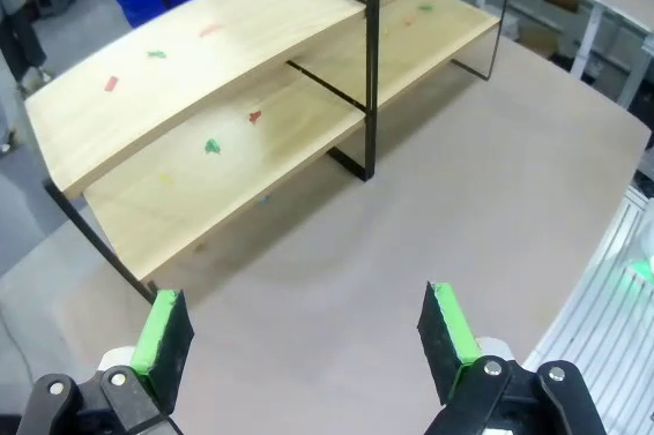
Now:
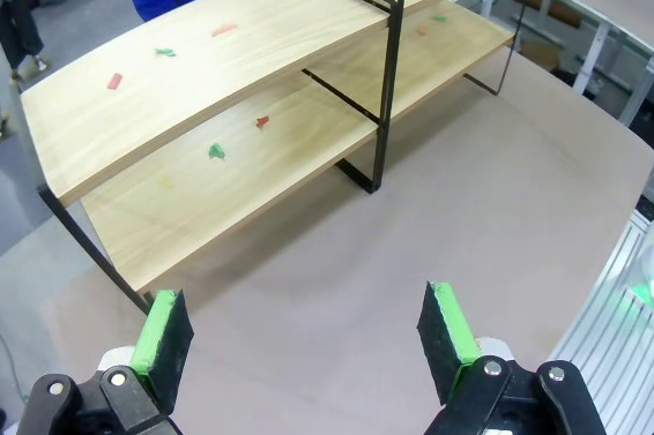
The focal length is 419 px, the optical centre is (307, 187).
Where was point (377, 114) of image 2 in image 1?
[364, 103]
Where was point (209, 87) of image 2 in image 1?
[197, 83]
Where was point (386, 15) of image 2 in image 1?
[363, 7]
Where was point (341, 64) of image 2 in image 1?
[328, 57]
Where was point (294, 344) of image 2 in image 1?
[294, 328]
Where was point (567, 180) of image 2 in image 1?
[561, 160]
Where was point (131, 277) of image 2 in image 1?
[135, 267]
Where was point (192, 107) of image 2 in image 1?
[182, 103]
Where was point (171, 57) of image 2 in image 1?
[162, 58]
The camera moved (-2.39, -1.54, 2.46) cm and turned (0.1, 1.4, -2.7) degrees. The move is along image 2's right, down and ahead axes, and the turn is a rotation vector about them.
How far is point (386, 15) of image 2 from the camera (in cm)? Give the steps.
Match in image 1: (363, 7)
Lens distortion: too large to triangulate
Depth by eye ≈ 44.1 cm
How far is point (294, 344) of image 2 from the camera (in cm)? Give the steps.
Match in image 1: (294, 328)
Lens distortion: too large to triangulate
Depth by eye ≈ 56.1 cm
